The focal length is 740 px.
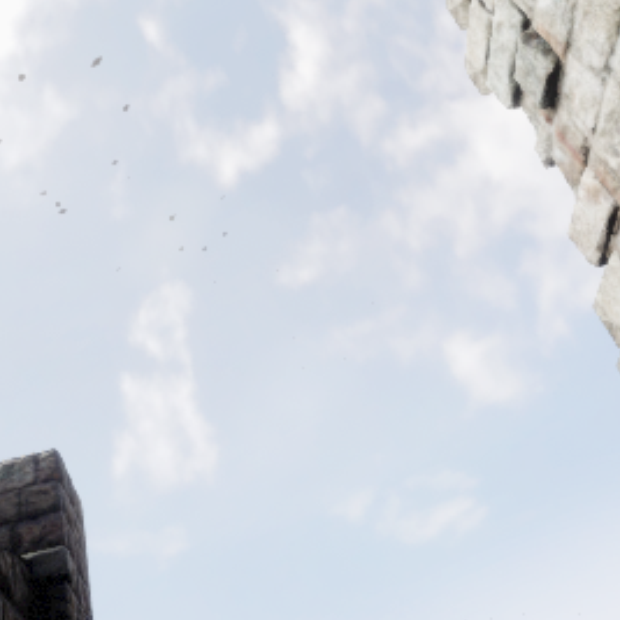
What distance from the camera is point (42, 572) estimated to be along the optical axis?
6.32m

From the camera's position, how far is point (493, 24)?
5325 millimetres

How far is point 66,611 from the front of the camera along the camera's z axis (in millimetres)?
6221

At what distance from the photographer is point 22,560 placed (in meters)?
6.06

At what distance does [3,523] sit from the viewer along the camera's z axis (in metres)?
6.66

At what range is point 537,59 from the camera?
4.85 meters

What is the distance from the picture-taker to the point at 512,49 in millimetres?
5188
